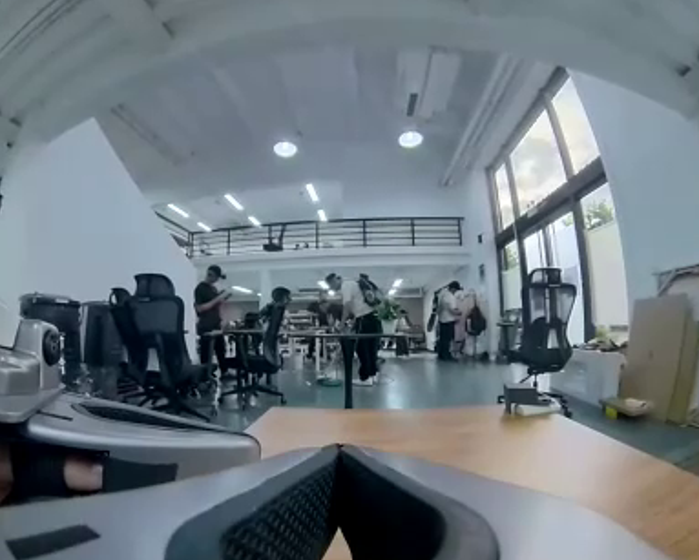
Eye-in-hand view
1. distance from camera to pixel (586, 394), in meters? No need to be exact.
Its depth is about 2.01 m.
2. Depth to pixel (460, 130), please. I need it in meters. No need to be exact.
About 5.46 m.
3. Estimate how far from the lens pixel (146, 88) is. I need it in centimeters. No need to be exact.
Approximately 367 cm.
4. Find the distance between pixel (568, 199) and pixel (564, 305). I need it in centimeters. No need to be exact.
Somewhere around 229 cm.
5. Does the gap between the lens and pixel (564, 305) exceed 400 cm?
no
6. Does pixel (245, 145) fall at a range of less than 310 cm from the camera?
no
